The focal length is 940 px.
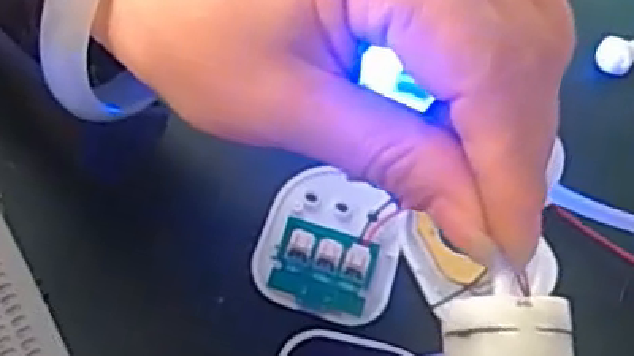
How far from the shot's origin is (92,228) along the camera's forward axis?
34.0cm

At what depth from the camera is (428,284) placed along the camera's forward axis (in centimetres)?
34.3

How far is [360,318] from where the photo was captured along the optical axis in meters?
0.33

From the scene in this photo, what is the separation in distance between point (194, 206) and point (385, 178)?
145mm

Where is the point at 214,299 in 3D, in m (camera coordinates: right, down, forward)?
(-0.037, 0.044, 0.337)

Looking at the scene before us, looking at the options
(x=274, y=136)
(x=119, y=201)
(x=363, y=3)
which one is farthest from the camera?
(x=119, y=201)

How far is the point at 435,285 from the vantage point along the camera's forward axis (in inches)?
13.52

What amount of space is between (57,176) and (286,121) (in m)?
0.15

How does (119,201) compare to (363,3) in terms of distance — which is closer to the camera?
(363,3)

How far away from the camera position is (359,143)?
216 millimetres

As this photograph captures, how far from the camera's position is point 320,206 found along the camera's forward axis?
351 millimetres

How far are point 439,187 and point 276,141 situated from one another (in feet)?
0.13

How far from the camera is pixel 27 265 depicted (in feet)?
1.08

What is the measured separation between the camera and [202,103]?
22.5 cm

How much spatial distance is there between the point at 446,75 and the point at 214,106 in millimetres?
58

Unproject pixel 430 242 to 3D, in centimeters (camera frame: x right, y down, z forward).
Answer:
(4.1, 2.4, 34.6)

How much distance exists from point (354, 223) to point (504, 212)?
144mm

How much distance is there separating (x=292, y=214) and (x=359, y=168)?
0.13 meters

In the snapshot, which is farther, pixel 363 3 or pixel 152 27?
pixel 152 27

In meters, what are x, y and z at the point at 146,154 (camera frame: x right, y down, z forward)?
(-0.065, -0.009, 0.350)

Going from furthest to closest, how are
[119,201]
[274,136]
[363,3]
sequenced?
1. [119,201]
2. [274,136]
3. [363,3]

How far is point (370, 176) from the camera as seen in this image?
0.714ft
